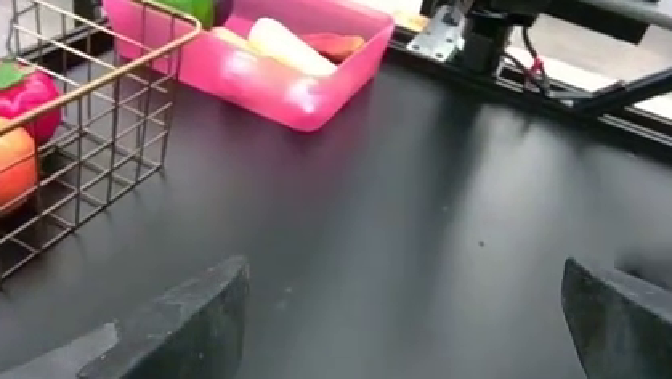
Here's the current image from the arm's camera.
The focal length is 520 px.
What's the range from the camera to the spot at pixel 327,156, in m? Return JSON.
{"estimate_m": 0.473}
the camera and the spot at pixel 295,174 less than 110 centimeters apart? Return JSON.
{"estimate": true}
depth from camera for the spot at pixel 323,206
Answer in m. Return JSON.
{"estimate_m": 0.423}
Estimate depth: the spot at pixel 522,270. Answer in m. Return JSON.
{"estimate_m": 0.399}
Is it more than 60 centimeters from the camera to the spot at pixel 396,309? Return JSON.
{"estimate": false}
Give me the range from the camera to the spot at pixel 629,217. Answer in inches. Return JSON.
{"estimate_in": 18.7}
